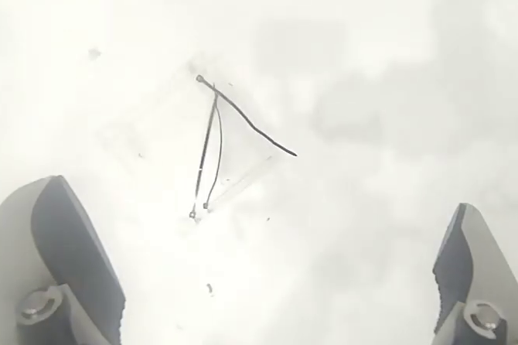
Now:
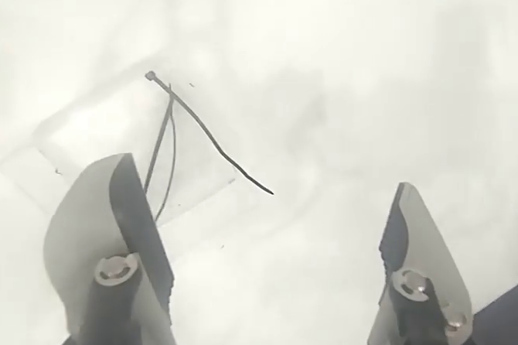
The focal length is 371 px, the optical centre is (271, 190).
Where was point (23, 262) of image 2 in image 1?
[114, 231]
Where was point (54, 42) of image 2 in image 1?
[136, 63]
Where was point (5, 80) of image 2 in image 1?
[106, 93]
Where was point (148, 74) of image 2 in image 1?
[198, 77]
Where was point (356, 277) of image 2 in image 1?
[403, 253]
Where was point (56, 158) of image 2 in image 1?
[138, 144]
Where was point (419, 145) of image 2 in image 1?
[441, 116]
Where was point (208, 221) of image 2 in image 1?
[253, 195]
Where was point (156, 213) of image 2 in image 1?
[211, 188]
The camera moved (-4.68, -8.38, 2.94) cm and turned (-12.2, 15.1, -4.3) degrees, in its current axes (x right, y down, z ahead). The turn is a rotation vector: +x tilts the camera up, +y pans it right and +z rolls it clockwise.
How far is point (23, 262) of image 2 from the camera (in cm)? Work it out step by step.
Same point in image 1: (114, 231)
Lens distortion: too large to triangulate
Estimated depth ≈ 22.5 cm
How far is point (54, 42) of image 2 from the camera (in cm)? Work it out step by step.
Same point in image 1: (136, 63)
Lens distortion: too large to triangulate
Estimated depth ≈ 18.9 cm
